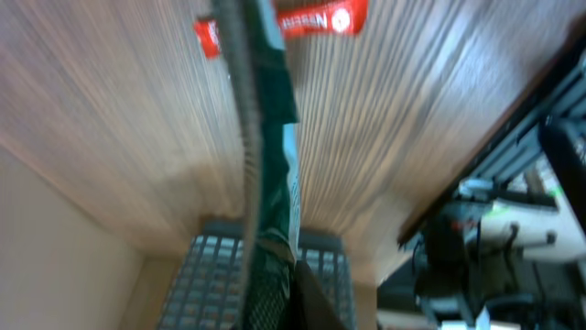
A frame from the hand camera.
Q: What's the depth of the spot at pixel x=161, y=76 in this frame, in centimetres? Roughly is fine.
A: Roughly 33 centimetres
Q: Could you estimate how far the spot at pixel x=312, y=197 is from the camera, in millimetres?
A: Roughly 525 millimetres
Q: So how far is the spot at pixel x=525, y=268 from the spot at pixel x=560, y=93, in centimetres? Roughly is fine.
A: Roughly 247 centimetres
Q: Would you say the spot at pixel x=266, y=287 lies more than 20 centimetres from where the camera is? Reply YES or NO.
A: NO
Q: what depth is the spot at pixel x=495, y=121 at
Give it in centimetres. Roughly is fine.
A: Roughly 33 centimetres
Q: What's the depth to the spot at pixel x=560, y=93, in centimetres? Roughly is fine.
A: Roughly 27 centimetres
